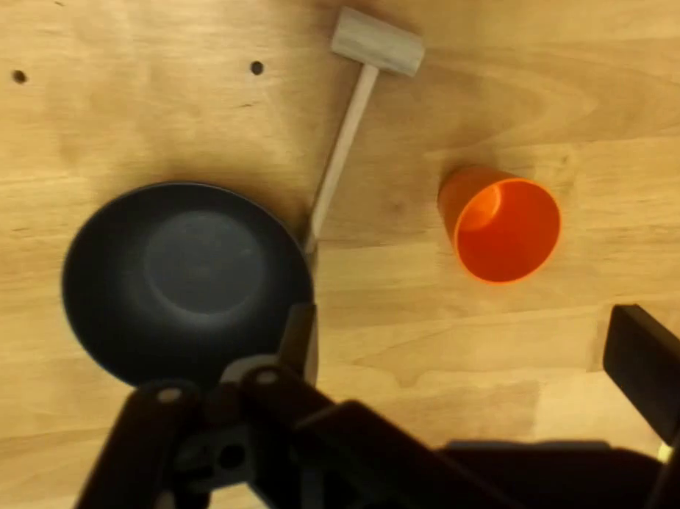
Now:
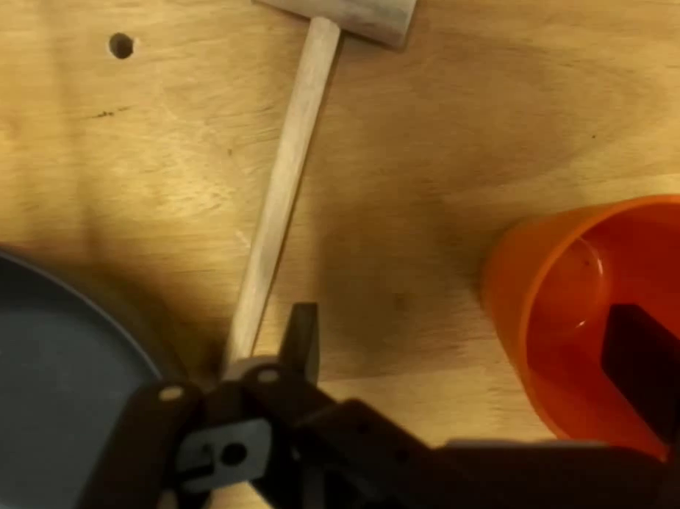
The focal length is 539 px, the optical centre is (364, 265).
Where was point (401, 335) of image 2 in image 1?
[397, 224]
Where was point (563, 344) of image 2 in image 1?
[479, 231]
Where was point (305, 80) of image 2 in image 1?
[358, 96]
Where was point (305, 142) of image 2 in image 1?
[356, 127]
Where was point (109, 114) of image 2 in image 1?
[248, 105]
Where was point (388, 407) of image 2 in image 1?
[388, 261]
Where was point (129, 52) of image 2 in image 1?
[261, 71]
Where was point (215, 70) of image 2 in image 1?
[307, 83]
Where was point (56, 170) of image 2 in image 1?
[218, 134]
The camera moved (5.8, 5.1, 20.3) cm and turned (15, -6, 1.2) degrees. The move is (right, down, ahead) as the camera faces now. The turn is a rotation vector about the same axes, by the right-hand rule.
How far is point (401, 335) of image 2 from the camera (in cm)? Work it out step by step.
Same point in image 1: (397, 224)
Lens distortion: small
With the camera's turn undone = (397, 224) rotated by (-15, 6, -1.2) degrees = (456, 366)
Shift in x = 456 - 401 = 55 px
Pixels from centre = 456 - 364 = 92 px
Depth = (focal length × move right - pixels from centre × move ahead) / shift = (539 × 5.8 - 92 × 20.3) / 55 = (3126.2 - 1867.6) / 55 = 1258.6 / 55 = 22.9 cm
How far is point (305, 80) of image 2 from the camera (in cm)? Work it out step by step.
Same point in image 1: (358, 96)
Lens distortion: small
With the camera's turn undone = (358, 96) rotated by (-15, 6, -1.2) degrees = (412, 242)
Shift in y = 242 - 80 = 162 px
Pixels from centre = 242 - 265 = -23 px
Depth = (focal length × move down - pixels from centre × move ahead) / shift = (539 × 5.1 - (-23) × 20.3) / 162 = (2748.9 - (-466.9)) / 162 = 3215.8 / 162 = 19.9 cm
